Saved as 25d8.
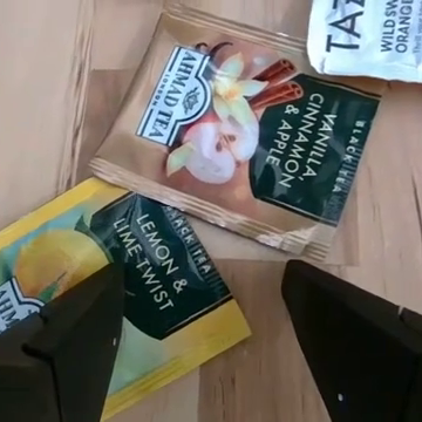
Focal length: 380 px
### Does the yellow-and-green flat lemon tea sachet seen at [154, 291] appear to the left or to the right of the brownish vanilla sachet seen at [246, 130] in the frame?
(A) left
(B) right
A

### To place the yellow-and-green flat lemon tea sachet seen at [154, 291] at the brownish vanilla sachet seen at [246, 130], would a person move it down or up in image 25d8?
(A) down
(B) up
B

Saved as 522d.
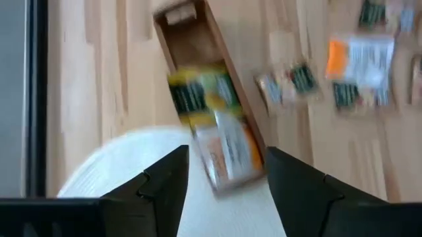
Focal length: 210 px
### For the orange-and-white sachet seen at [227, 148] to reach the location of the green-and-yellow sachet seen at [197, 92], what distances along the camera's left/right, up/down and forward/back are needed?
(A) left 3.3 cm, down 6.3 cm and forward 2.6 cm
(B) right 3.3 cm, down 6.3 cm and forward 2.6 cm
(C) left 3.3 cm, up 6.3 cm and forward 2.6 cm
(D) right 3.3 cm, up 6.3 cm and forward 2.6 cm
C

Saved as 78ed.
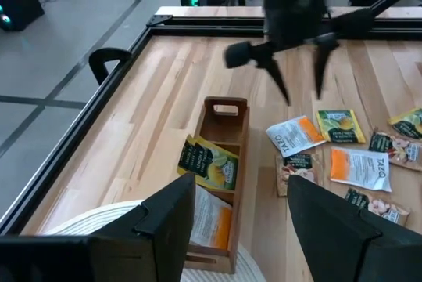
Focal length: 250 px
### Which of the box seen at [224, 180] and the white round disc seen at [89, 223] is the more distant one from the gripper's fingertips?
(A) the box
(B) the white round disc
B

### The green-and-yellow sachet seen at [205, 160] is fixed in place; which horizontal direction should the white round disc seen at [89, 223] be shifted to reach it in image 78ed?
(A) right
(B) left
A

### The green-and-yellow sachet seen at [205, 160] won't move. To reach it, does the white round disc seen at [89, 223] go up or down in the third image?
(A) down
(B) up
B

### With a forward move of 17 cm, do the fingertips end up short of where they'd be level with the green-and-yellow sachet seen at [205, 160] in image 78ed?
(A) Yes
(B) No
A

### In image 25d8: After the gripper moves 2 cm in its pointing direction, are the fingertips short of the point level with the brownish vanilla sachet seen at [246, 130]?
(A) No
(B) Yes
A

